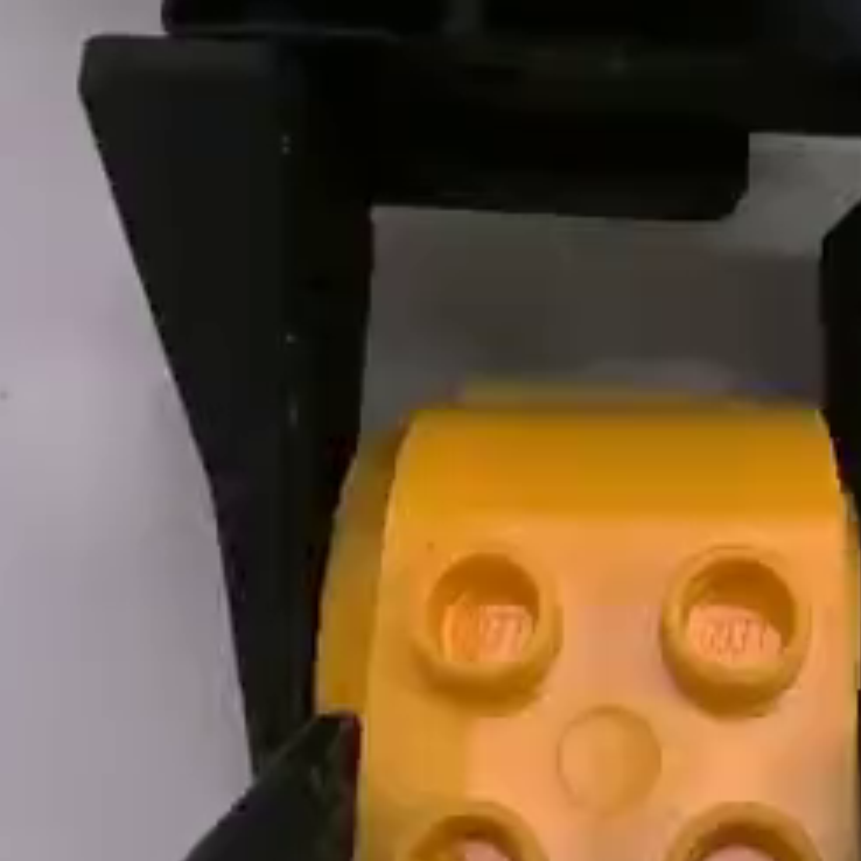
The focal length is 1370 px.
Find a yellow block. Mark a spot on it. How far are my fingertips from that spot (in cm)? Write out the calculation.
Where the fingertips would meet: pixel (614, 779), depth ≈ 9.5 cm
Yellow block: pixel (596, 603), depth ≈ 9.0 cm
Forward = object depth - fingertip depth = 9.0 - 9.5 = -0.5 cm
Right of the fingertips ≈ -0.1 cm
Down from the fingertips ≈ -1.3 cm
Straight-line distance = √(forward² + right² + down²) = √((-0.5)² + (-0.1)² + (-1.3)²) = 1.4 cm
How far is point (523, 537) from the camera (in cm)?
9.3
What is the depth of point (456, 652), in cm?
8.9
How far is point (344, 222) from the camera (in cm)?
15.7
